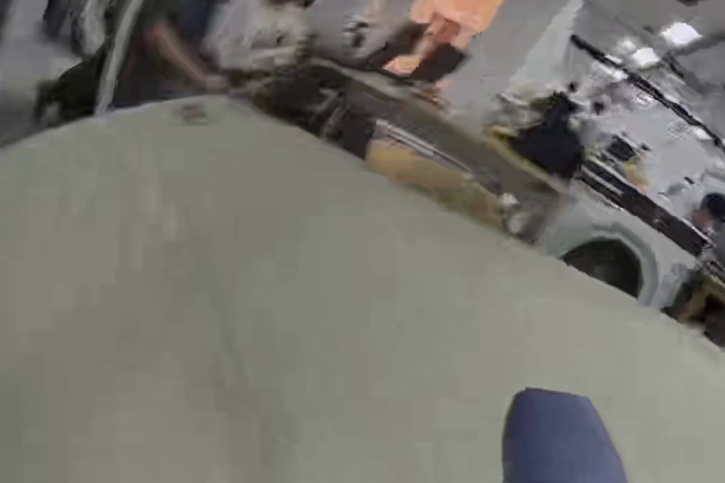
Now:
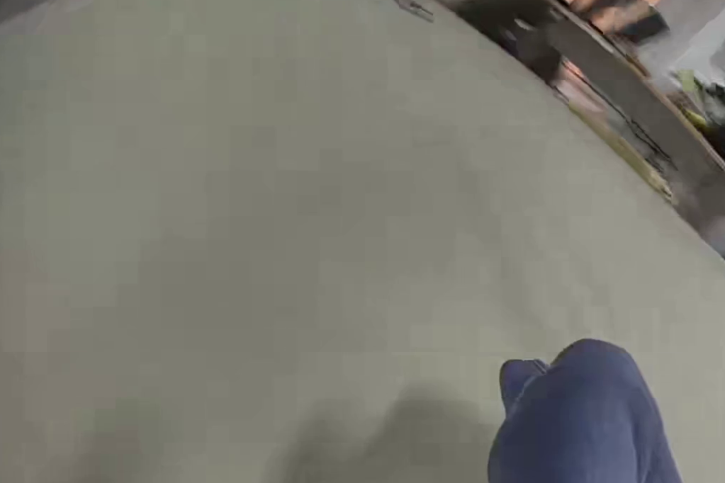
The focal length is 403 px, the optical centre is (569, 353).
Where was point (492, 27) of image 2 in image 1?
[295, 105]
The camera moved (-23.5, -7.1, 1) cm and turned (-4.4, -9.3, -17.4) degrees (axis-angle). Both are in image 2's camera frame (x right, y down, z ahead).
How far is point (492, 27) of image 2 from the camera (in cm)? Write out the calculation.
Match in image 1: (295, 105)
Lens distortion: too large to triangulate
Depth by eye ≈ 113.3 cm
